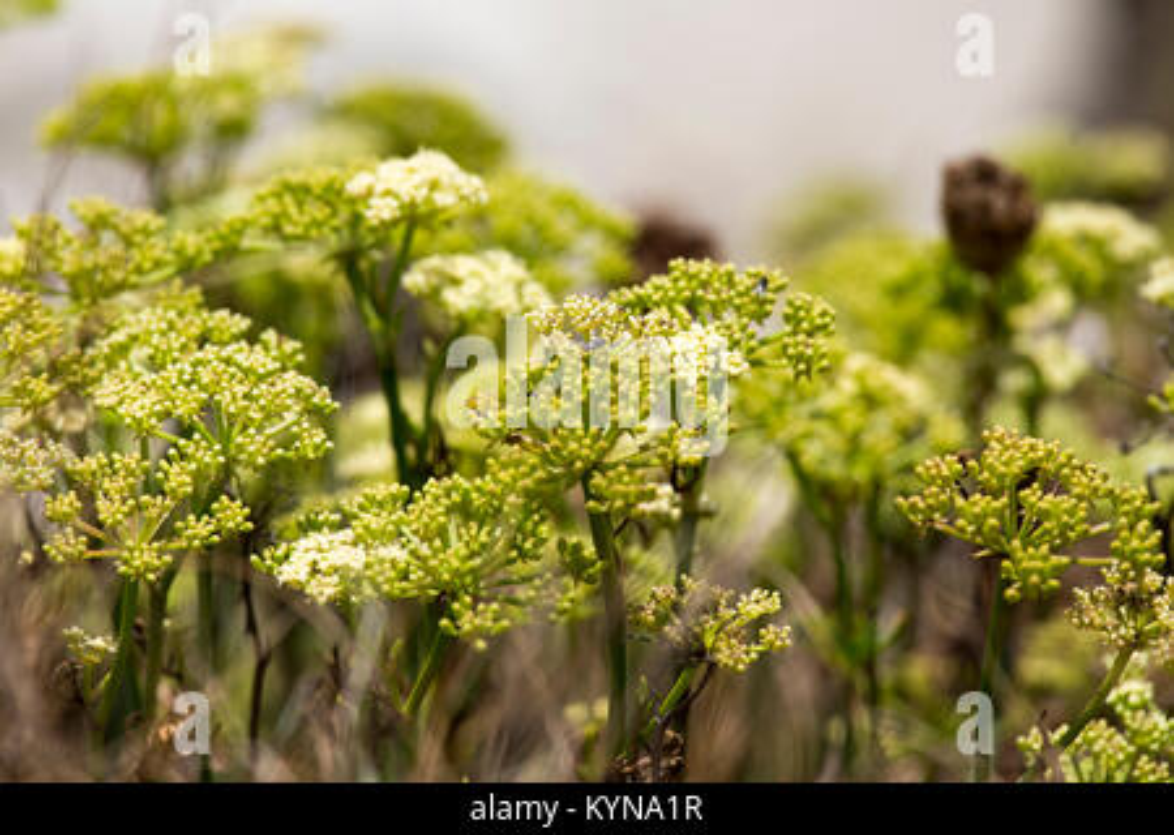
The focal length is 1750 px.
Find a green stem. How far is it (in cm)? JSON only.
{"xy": [611, 630], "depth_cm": 36.8}
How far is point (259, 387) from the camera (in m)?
0.366
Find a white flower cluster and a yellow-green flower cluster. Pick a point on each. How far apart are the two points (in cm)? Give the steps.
White flower cluster: pixel (476, 285), depth ≈ 41.8 cm
Yellow-green flower cluster: pixel (429, 551), depth ≈ 34.4 cm
Gap across the image ≈ 5.8 cm
Depth gap = 41.8 - 34.4 = 7.4 cm
Distance = sqrt(gap across the image^2 + depth gap^2) = sqrt(5.8^2 + 7.4^2) = 9.4 cm
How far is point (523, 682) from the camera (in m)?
0.445
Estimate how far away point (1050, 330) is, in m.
0.607
